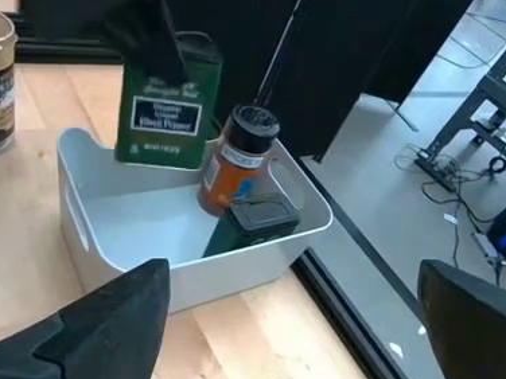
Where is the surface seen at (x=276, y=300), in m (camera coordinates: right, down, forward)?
(0.021, 0.097, 0.380)

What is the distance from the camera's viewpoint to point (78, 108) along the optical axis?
0.47m

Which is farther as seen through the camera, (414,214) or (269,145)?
(414,214)

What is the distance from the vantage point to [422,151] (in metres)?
2.58

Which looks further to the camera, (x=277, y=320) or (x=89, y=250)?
(x=277, y=320)

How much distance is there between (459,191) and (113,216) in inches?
95.12

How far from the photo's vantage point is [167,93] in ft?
0.89

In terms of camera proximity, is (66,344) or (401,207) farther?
(401,207)

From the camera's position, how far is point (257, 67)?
1496 millimetres

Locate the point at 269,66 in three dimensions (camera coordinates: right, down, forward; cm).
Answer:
(5.8, -42.3, 151.2)

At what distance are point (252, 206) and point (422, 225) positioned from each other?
6.316ft

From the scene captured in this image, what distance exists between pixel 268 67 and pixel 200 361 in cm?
132.3

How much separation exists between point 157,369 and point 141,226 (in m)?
0.13

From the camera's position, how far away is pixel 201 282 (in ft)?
1.01

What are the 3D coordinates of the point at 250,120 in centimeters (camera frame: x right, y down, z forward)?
(-0.2, -5.8, 36.7)

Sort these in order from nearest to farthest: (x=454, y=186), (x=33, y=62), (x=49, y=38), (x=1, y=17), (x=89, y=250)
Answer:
(x=49, y=38) → (x=89, y=250) → (x=1, y=17) → (x=33, y=62) → (x=454, y=186)

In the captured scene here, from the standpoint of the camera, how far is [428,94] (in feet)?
11.01

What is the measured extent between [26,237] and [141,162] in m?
0.12

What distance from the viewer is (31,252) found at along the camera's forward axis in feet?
1.08

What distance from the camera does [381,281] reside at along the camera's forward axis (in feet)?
5.51

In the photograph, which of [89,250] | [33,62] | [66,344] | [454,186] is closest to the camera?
[66,344]

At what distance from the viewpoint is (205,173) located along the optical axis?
0.41 meters

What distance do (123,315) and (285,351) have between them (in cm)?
29.8
